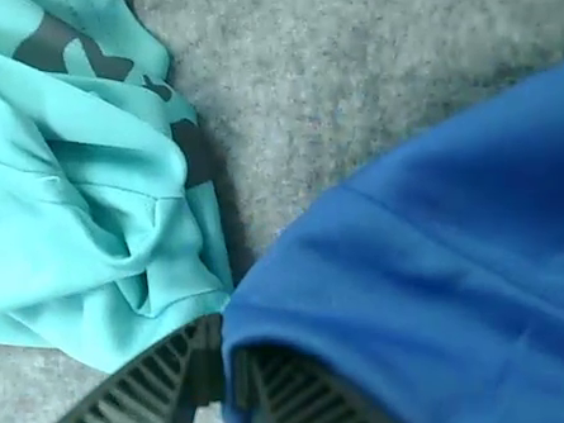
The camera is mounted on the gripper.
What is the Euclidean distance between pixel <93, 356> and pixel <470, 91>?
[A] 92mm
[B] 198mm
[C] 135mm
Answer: C
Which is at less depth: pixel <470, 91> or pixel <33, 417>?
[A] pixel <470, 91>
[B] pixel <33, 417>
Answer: A
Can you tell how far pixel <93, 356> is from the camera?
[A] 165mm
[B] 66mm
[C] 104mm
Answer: A
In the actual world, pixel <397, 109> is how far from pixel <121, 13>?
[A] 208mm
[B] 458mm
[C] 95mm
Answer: C
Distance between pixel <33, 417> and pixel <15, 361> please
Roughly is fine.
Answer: 22mm
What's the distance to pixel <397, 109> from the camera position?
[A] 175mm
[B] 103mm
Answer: A
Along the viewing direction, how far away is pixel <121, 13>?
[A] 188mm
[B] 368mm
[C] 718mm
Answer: A
